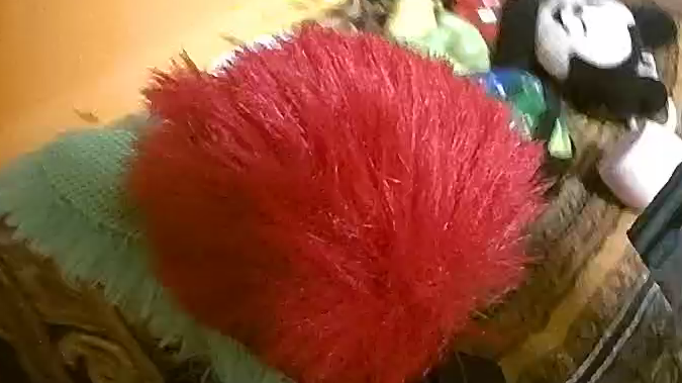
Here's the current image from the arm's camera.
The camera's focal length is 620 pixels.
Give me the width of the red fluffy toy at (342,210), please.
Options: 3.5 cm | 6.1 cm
6.1 cm
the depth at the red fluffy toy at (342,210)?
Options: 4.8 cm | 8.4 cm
8.4 cm
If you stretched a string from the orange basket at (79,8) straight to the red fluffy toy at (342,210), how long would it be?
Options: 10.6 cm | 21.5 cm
21.5 cm
